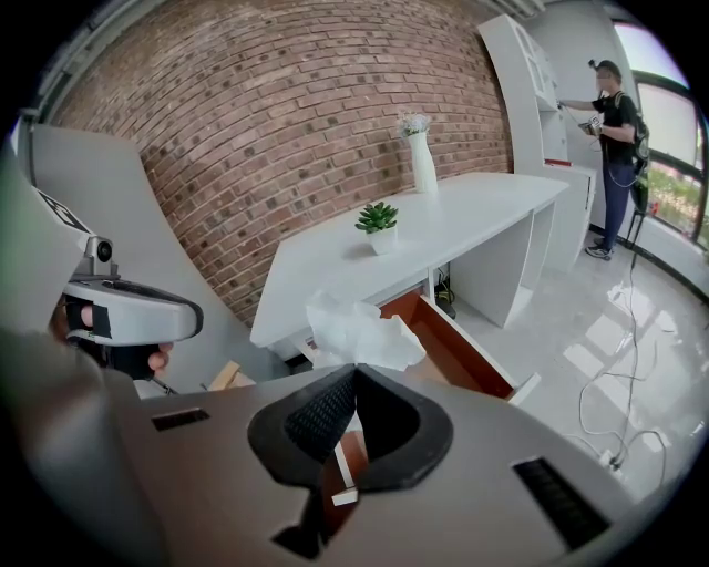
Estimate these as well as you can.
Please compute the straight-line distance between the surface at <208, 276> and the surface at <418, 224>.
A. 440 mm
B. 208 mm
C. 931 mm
C. 931 mm
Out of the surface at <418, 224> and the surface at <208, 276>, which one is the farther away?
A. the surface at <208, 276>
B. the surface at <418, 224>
A. the surface at <208, 276>
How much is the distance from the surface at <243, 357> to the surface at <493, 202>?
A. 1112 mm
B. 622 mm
A. 1112 mm
